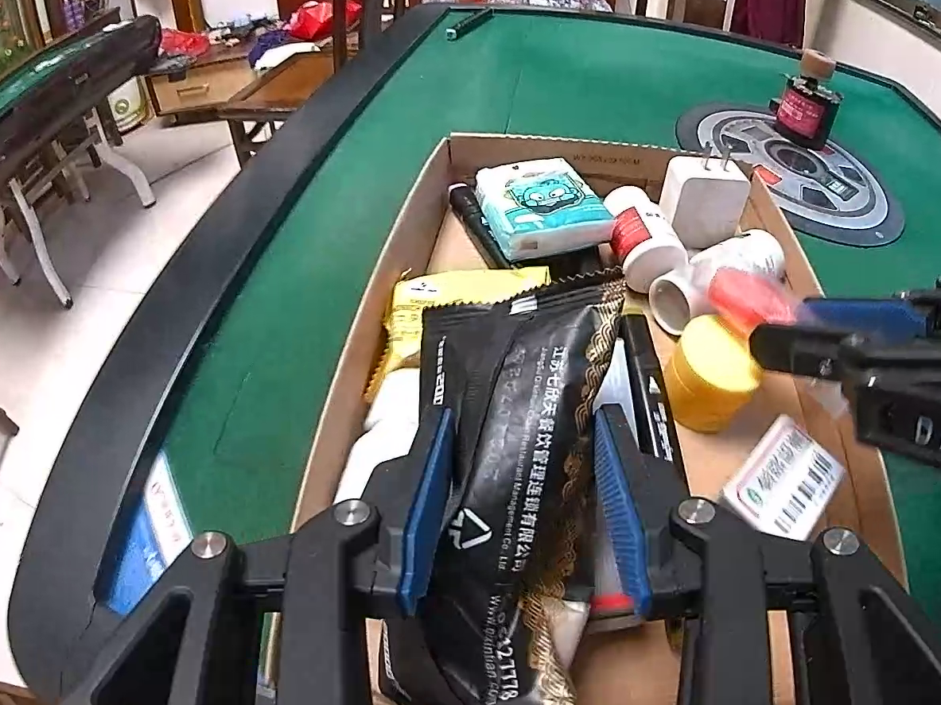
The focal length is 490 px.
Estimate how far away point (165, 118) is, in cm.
211.4
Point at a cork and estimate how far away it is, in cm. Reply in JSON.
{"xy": [818, 63], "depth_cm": 34.8}
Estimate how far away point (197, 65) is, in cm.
182.3
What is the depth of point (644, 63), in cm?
52.7
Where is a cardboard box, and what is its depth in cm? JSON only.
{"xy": [461, 147], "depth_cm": 29.6}
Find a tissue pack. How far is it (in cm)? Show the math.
Pixel: (546, 214)
Opposite edges: (484, 218), (600, 198)
Size in the image = sqrt((600 - 484)^2 + (218 - 198)^2) = 118 px
Real size: about 6.0 cm
Distance = focal length * real size / size in the image = 490 * 6.0 / 118 = 24.9 cm
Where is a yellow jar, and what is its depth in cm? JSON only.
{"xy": [708, 372], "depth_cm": 17.6}
